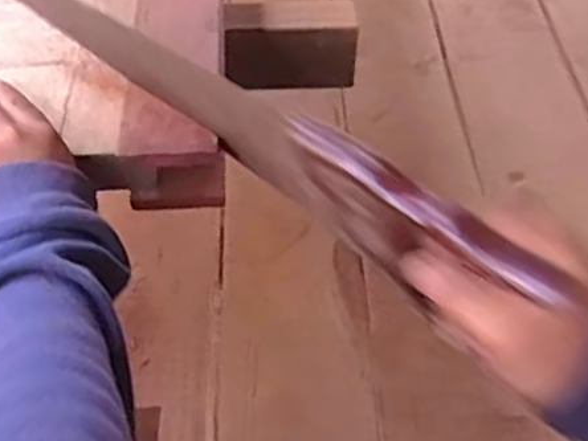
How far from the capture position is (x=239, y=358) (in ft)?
3.240

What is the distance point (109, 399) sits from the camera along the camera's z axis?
1.166 feet

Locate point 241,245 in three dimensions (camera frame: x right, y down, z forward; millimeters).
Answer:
(-73, 35, 1109)

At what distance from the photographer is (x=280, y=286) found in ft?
3.504

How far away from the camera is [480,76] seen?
132.3cm

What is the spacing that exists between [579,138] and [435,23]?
35.0 centimetres

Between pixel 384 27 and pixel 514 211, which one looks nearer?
pixel 514 211

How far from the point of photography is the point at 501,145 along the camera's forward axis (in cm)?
120.0

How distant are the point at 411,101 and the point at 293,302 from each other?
0.403 m

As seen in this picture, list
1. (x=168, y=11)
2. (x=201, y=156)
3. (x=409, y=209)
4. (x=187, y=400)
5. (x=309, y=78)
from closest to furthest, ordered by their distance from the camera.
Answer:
(x=409, y=209) → (x=201, y=156) → (x=168, y=11) → (x=309, y=78) → (x=187, y=400)

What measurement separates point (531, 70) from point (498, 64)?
0.054 metres

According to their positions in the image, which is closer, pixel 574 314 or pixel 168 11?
pixel 574 314

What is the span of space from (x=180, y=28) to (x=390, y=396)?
54.4 cm

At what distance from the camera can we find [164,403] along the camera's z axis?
0.926 m

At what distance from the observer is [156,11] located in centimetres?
61.0

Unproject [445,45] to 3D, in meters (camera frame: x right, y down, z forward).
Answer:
(0.257, -0.298, 1.381)

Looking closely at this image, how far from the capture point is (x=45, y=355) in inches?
13.64

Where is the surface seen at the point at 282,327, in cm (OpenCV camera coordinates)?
(-1.5, 13.8, 102.6)

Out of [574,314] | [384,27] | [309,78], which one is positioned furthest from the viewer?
[384,27]

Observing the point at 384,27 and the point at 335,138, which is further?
the point at 384,27

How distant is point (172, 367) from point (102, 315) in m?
0.575

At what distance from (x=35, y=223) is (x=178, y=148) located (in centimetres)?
10.9

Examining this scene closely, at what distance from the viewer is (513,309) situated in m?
0.372
